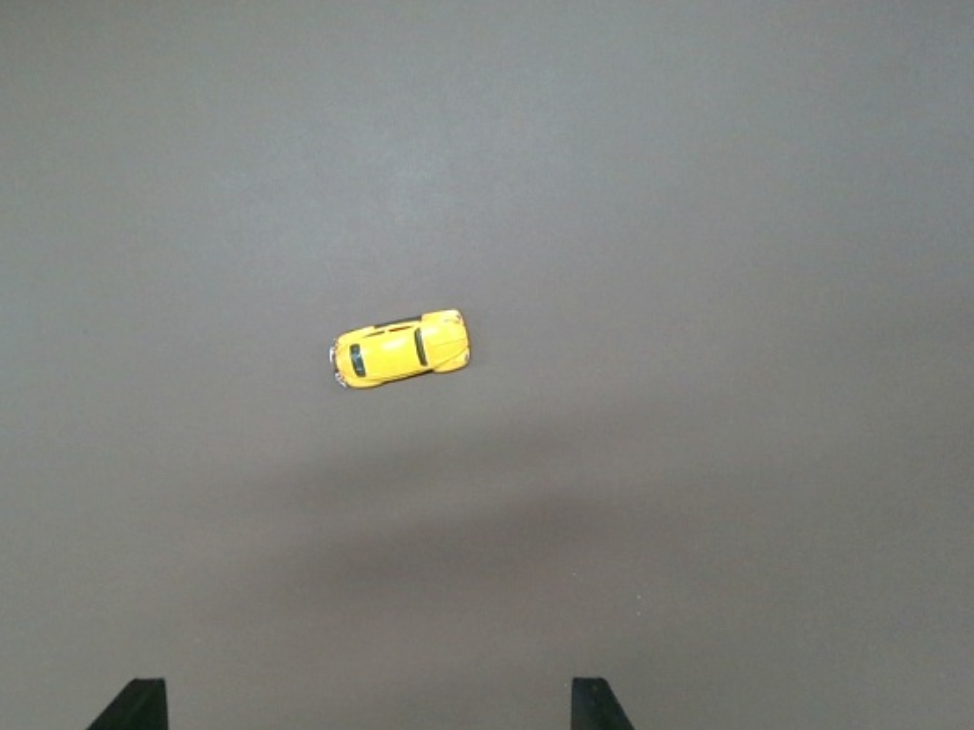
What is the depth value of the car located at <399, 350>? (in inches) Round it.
21
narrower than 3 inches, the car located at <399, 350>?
yes
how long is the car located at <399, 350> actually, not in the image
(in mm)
110
